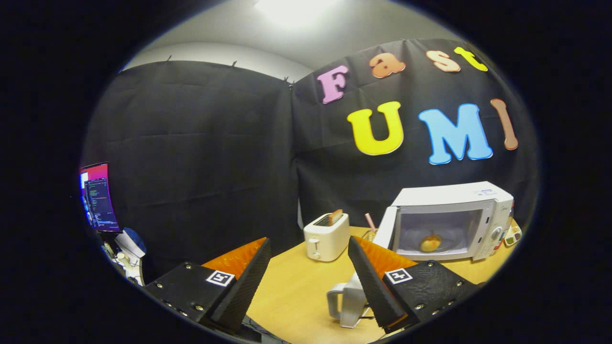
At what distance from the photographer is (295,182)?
1068mm

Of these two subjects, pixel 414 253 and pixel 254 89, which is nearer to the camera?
pixel 414 253

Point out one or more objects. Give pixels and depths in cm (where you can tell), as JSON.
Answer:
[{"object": "white microwave", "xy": [459, 215]}, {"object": "wooden table", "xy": [296, 286], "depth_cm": 37.2}, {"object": "monitor", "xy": [99, 197]}, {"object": "white toaster", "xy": [326, 235], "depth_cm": 47.3}]

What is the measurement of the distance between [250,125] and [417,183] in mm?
1004

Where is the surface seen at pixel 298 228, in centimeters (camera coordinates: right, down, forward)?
(-8.4, 40.6, 104.6)

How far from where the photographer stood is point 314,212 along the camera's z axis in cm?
104.3

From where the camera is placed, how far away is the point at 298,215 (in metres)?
1.083

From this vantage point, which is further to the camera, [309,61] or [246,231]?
[309,61]

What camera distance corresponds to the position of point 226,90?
753 millimetres

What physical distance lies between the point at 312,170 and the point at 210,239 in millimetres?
802

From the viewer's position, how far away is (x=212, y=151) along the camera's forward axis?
70.3 cm

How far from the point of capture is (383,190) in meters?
0.751

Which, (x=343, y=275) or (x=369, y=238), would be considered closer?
(x=343, y=275)

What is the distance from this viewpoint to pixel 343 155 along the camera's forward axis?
0.899m

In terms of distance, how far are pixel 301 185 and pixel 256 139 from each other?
1.515 ft

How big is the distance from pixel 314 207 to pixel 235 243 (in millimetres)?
576

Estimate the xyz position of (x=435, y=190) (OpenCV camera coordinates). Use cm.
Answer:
(43.8, 4.9, 41.8)

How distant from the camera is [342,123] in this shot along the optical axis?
89.3cm
